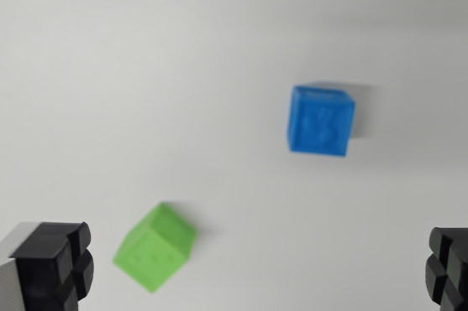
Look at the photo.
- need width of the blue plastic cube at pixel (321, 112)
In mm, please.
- Approximately 57 millimeters.
